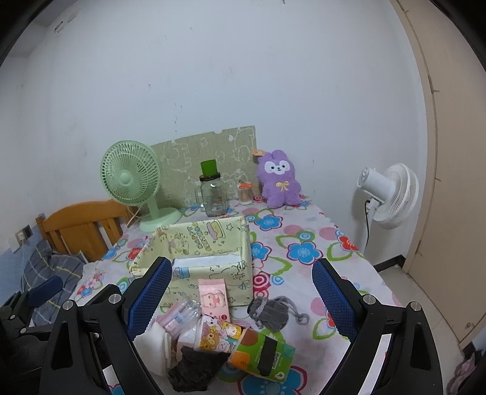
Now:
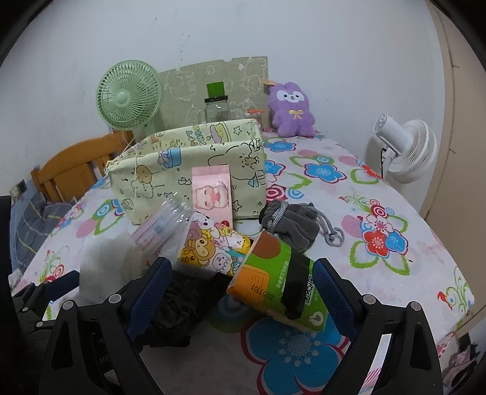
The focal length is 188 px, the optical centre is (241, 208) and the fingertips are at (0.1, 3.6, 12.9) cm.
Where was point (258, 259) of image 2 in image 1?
[244, 347]
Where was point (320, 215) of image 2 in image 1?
[291, 305]
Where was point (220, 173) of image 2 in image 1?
[218, 283]
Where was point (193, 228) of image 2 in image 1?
[205, 327]
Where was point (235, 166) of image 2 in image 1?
[228, 278]
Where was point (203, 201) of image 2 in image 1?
[207, 302]
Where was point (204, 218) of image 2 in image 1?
[210, 319]
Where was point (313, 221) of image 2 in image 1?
[284, 313]
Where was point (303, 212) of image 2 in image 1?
[277, 306]
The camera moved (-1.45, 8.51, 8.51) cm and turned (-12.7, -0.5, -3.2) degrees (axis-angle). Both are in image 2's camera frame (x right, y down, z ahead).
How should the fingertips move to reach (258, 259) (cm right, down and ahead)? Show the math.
In image 1: (244, 347)
Lens distortion: too large to triangulate
Depth ≈ 11.9 cm
Right of the camera = (x - centre x) · depth / focal length = (258 - 241) · 11.9 / 188 = 1.1 cm
Down from the camera = (y - centre y) · depth / focal length = (259 - 208) · 11.9 / 188 = 3.2 cm
Offset = (right, down, depth) - fingertips = (1.1, 3.2, 11.9) - (0.1, 3.6, 12.9) = (1.0, -0.4, -1.0) cm
Would the fingertips close on that exact spot? yes
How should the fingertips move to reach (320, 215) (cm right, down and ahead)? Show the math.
In image 1: (291, 305)
Lens distortion: too large to triangulate
Depth ≈ 17.7 cm
Right of the camera ≈ 7.9 cm
Down from the camera ≈ 0.7 cm
Offset = (right, down, depth) - fingertips = (7.9, 0.7, 17.7) - (0.1, 3.6, 12.9) = (7.8, -2.9, 4.8) cm
Would the fingertips close on that exact spot? no
